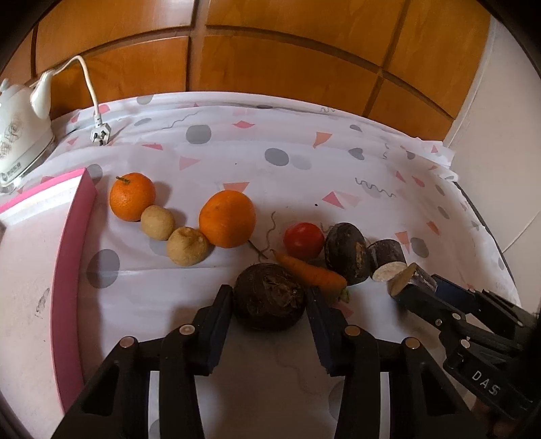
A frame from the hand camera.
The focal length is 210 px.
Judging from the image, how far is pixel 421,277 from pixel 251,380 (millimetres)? ~140mm
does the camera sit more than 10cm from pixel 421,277 Yep
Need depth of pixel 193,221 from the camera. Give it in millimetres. ~157mm
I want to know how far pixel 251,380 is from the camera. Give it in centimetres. ~9.5cm
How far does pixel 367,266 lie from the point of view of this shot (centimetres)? ~14.3cm
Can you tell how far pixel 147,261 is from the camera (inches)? ~4.9in
